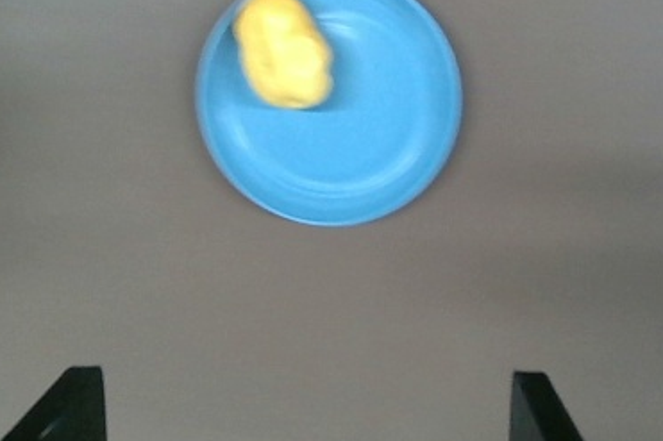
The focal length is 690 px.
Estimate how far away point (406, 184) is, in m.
0.54
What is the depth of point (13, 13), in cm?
55.1
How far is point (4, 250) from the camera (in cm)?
58.1
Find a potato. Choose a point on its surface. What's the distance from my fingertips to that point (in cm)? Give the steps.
Where the fingertips would meet: at (314, 386), depth: about 16.4 cm
Potato: at (281, 49), depth: about 49.0 cm
Ahead = object depth - fingertip depth = 49.0 - 16.4 = 32.6 cm
Right of the fingertips: about -4.5 cm
Down from the fingertips: about -12.0 cm
Distance = sqrt(ahead^2 + right^2 + down^2) = sqrt(32.6^2 + (-4.5)^2 + (-12.0)^2) = 35.0 cm
